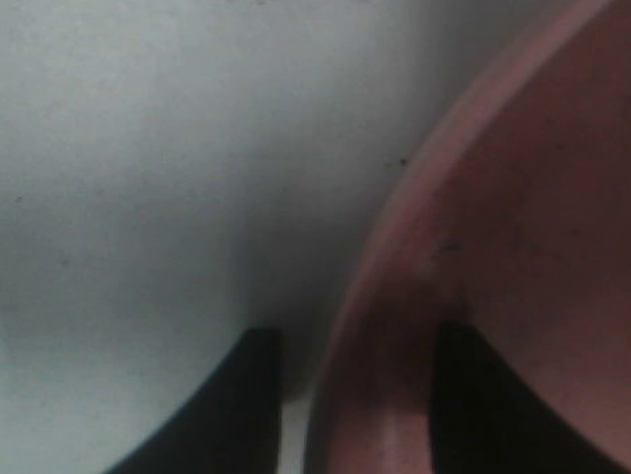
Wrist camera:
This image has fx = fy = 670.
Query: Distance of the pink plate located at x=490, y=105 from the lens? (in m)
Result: 0.098 metres
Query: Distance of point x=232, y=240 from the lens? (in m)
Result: 0.117 metres
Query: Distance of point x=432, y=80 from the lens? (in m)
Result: 0.107 metres
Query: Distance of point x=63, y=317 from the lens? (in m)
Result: 0.121 metres
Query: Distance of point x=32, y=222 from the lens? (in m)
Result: 0.114 metres
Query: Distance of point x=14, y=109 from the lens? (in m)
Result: 0.106 metres
